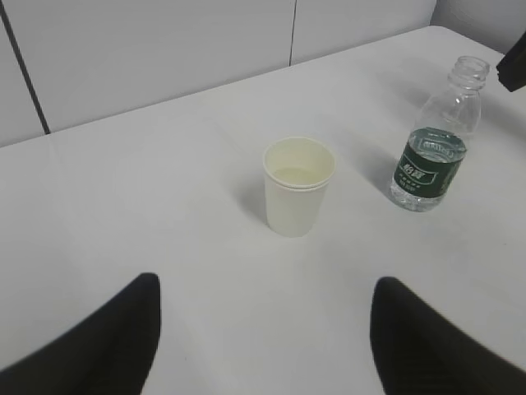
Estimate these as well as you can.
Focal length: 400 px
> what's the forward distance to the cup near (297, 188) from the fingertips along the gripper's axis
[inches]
For the fingertips to be even with the cup near (297, 188), the arm must advance 9.7 inches.
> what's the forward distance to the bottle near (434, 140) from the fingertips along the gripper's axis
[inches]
For the fingertips to be even with the bottle near (434, 140), the arm must advance 11.9 inches.
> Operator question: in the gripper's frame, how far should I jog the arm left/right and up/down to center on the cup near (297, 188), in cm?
The sideways and vertical offset from the gripper's axis to the cup near (297, 188) is 2.9 centimetres to the right and 6.6 centimetres down.
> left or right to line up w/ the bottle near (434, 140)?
With respect to the fingers, the bottle near (434, 140) is located on the right.
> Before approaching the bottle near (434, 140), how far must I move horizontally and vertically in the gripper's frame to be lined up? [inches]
To line the gripper up with the bottle near (434, 140) in its own frame, it should move 6.7 inches to the right and 1.4 inches down.
